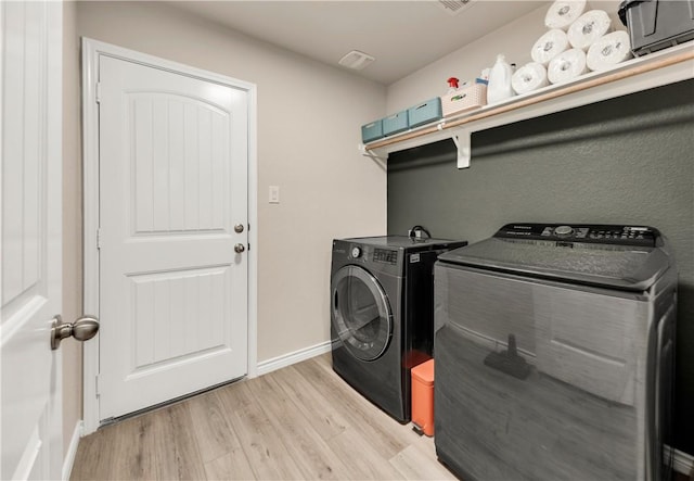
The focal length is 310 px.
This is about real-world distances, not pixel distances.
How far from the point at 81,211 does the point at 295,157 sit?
50.9 inches

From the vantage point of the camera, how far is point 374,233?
2762 mm

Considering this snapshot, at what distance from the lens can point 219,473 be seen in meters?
1.36

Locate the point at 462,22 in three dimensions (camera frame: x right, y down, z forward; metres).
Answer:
(0.72, -1.36, 1.91)

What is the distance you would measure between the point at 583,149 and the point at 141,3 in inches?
100

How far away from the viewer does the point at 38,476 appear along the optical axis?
1.65 feet

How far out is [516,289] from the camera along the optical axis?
1.07 metres

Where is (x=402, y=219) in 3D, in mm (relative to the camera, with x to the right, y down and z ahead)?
(492, -181, 2693)

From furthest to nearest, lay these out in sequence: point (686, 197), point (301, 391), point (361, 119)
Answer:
point (361, 119), point (301, 391), point (686, 197)

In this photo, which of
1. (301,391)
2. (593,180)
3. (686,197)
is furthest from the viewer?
(301,391)

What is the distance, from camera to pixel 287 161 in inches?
88.3

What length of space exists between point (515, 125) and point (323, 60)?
1.47m

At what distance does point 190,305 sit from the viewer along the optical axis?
74.5 inches

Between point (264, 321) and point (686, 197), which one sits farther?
point (264, 321)

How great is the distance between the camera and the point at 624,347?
2.80ft

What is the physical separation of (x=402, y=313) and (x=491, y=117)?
1232 mm

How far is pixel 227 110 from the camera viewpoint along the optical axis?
6.46 feet

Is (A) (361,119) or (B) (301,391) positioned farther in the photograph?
(A) (361,119)

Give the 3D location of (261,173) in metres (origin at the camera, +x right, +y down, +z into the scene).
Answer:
(-0.59, -0.47, 2.12)

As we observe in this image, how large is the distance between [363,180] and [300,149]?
0.64 metres

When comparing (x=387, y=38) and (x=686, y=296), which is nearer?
(x=686, y=296)

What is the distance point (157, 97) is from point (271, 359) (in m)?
1.83

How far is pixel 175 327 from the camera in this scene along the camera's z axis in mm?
1845
